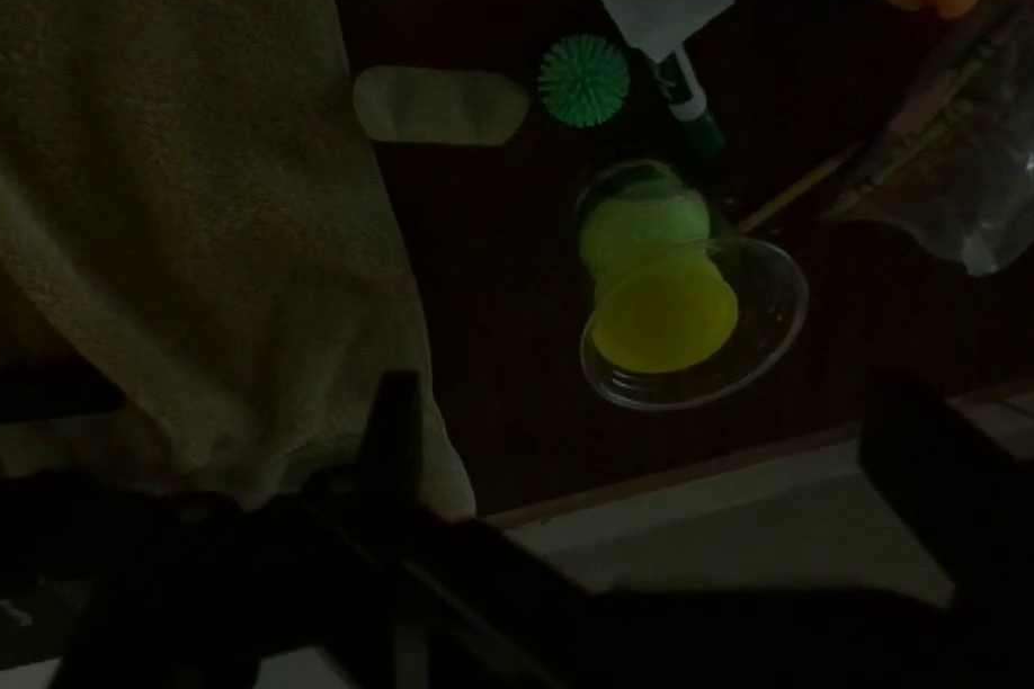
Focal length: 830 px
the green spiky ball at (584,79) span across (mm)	38
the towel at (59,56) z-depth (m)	0.31
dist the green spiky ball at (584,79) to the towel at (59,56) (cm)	20
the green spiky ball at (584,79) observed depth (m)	0.34
